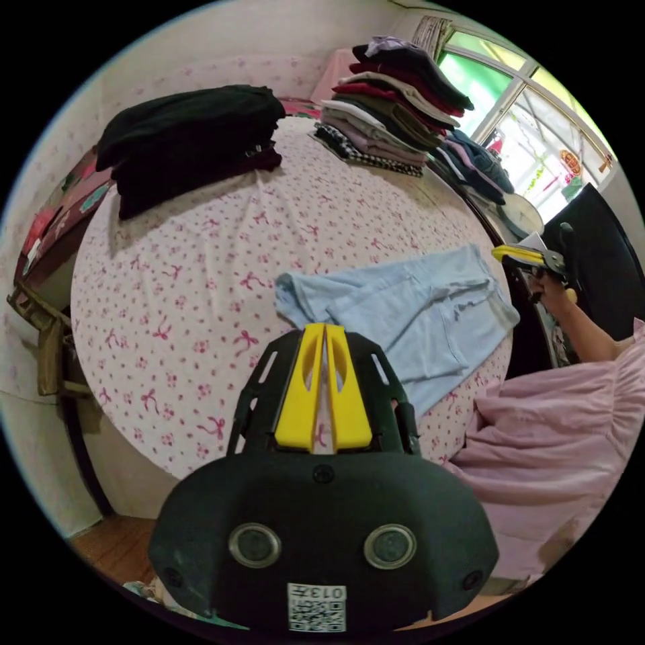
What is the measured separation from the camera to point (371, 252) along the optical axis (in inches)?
11.19

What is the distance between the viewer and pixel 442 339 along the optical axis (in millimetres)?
261

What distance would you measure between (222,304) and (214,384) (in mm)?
92

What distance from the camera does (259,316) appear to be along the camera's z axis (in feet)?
0.69

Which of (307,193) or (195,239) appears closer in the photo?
(195,239)

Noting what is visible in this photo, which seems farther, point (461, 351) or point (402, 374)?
point (461, 351)

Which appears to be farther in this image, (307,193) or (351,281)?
(307,193)

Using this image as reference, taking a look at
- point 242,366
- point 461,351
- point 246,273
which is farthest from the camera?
point 461,351

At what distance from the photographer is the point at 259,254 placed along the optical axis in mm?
236

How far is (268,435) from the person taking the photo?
0.06 meters

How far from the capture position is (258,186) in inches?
11.03

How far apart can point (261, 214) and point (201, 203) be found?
0.12 metres

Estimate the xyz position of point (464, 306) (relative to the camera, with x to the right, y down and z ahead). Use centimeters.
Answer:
(26.6, -4.1, 29.9)

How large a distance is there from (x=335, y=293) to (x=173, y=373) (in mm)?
218

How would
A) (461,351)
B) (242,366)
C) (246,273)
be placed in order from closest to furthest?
(242,366) → (246,273) → (461,351)

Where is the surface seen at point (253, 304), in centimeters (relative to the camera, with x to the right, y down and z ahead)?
(-8.3, -2.8, 21.3)

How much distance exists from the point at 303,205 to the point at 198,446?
1.242 ft

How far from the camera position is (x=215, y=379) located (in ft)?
0.58

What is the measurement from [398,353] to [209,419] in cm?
23.7

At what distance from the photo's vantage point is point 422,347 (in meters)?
0.25

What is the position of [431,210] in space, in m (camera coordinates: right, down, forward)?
(0.288, -0.317, 0.405)

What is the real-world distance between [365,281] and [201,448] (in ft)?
0.95

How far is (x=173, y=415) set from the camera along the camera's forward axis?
0.15 m
